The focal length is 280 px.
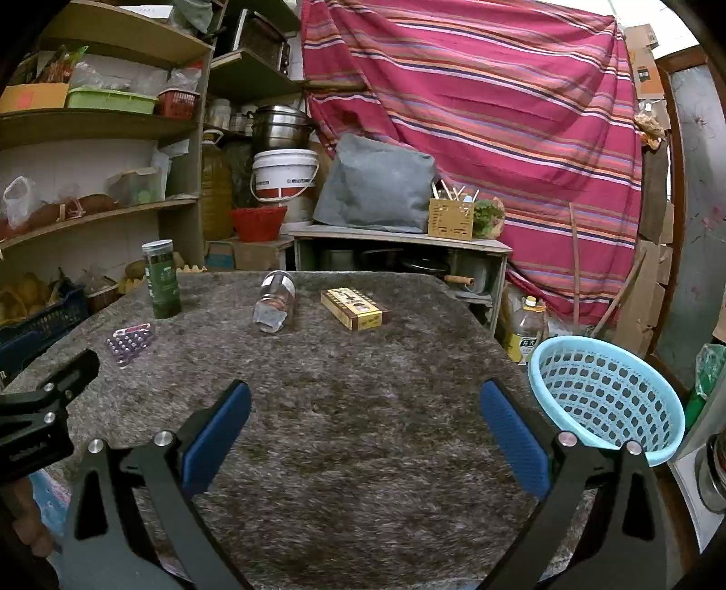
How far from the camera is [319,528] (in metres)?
0.122

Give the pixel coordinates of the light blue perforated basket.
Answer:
[608,390]

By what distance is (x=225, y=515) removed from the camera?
0.118m

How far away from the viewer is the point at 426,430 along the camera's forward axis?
205 millimetres

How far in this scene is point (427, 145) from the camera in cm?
111.1

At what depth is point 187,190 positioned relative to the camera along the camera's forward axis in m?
0.829

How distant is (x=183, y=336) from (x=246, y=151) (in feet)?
3.677

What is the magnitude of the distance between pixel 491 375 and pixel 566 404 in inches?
9.07

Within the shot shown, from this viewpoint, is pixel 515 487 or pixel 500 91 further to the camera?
pixel 500 91

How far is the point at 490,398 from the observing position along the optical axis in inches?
3.92

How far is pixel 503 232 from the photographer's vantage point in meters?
1.184

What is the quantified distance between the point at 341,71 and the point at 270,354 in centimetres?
138.8

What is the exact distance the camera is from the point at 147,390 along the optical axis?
0.219 m

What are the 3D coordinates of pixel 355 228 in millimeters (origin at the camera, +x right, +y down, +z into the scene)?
(-37, -268, 1063)

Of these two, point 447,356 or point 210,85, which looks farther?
point 210,85

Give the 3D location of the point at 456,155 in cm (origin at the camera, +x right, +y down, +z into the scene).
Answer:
(41.1, -63.8, 109.1)

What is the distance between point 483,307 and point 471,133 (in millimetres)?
785

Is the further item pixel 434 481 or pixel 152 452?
pixel 434 481
